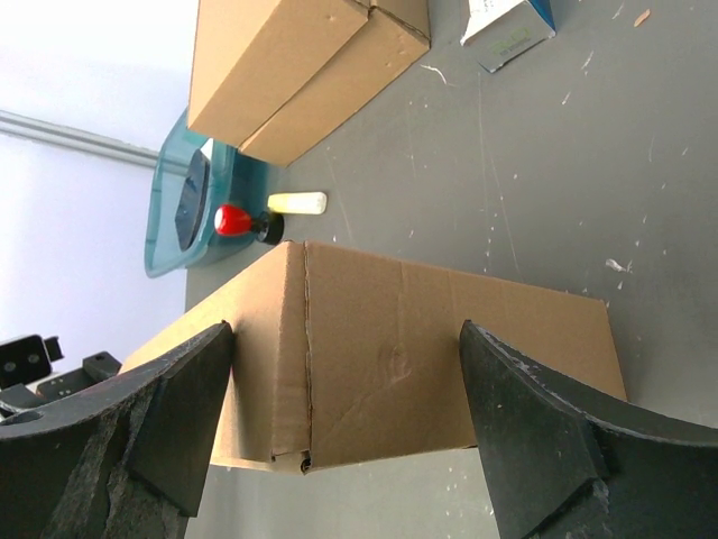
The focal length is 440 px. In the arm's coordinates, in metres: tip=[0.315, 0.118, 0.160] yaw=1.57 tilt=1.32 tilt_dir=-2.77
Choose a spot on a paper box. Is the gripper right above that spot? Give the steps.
Paper box: at (505, 28)
Where the gripper would land: (347, 332)
Gap right in the image ≈ -0.003 m
Gap up in the image ≈ 0.195 m
Image right, in the arm's axes = (cos(yaw), sin(yaw)) = (cos(1.57), sin(1.57)) = (0.001, 1.000)
Image up, in the arm's axes = (-sin(yaw), cos(yaw)) = (-1.000, 0.001)
Move = gap right × image right + gap up × image up = -0.003 × (0.001, 1.000) + 0.195 × (-1.000, 0.001) = (-0.195, -0.003) m
Target = tip + move = (0.315, 0.118) + (-0.195, -0.003) = (0.120, 0.115) m
Distance to move = √((-0.195)² + (-0.003)²) = 0.195 m
Lined up (within 0.02 m)? 0.195 ≥ 0.02, so no
